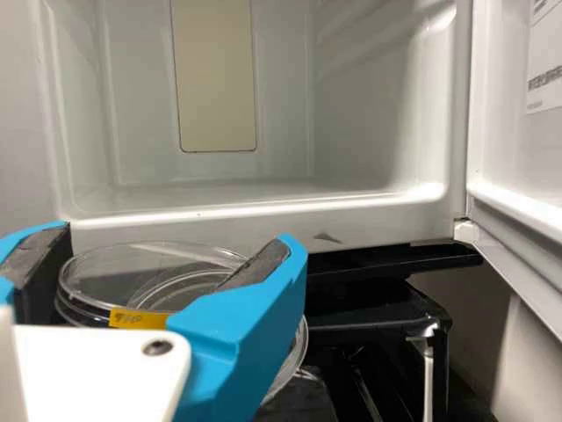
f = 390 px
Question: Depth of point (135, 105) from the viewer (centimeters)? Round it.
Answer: 48 centimeters

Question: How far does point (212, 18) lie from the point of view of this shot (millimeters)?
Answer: 499 millimeters

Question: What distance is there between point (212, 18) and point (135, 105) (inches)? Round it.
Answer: 6 inches

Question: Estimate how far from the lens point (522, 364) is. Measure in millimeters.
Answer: 307 millimeters

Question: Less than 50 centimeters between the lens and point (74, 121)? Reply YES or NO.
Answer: YES

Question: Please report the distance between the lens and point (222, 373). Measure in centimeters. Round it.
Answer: 7 centimeters

